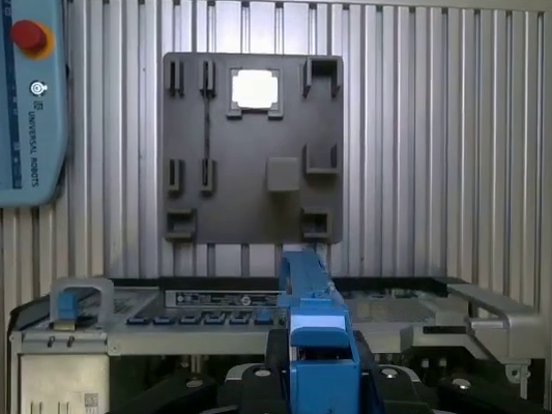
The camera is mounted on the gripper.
Q1. What's the distance from my viewpoint to point (384, 405) in m? Just the number.
A1. 0.089

Q2. In this picture, how far from the camera is point (415, 25) in m? Just the number.
A2. 0.485

Q3. What is the distance between the camera and point (499, 76) in m? Just the number.
A3. 0.487

